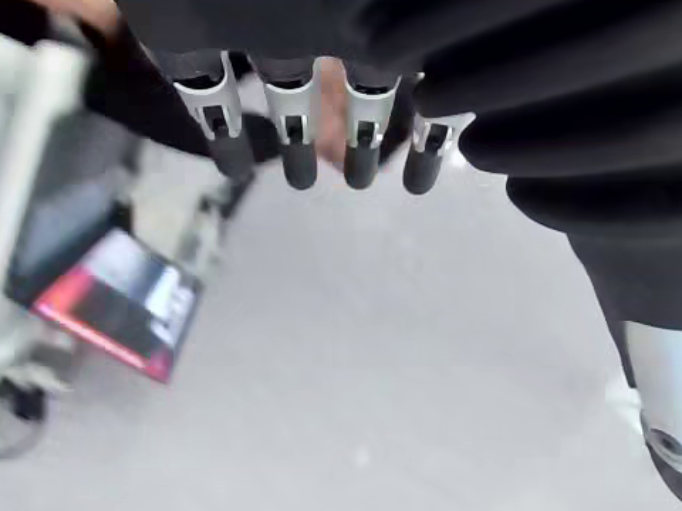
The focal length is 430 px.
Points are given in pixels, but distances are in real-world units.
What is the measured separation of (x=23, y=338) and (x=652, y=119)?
729 millimetres

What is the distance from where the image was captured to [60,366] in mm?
649

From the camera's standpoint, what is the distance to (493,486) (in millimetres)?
931

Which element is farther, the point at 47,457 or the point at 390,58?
the point at 47,457

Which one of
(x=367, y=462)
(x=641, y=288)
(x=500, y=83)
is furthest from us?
(x=367, y=462)

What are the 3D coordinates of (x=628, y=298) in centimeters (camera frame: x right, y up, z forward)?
(8.2, -1.2, 12.2)

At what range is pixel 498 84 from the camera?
68mm

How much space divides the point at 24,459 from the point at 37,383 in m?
0.097

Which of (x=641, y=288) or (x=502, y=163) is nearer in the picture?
(x=502, y=163)

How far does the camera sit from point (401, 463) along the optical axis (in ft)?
2.920

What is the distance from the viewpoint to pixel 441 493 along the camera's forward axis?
0.861 m

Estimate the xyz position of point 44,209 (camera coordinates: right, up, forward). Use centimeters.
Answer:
(-37.2, 5.8, 54.6)

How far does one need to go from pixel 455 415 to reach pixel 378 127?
3.496ft

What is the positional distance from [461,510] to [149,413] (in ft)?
2.047

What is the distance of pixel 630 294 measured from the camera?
0.121m

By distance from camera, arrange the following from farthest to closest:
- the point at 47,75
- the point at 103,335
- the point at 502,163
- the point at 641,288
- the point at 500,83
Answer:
the point at 103,335 > the point at 47,75 > the point at 641,288 > the point at 502,163 > the point at 500,83

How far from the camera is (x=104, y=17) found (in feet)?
1.676

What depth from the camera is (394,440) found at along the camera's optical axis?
93.7 cm

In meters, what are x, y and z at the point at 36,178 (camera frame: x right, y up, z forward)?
(-0.358, 0.091, 0.512)

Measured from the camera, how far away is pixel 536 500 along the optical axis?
94.2 centimetres

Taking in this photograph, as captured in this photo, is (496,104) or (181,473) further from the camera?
(181,473)

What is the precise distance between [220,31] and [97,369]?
0.812 m

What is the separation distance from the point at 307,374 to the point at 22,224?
657mm
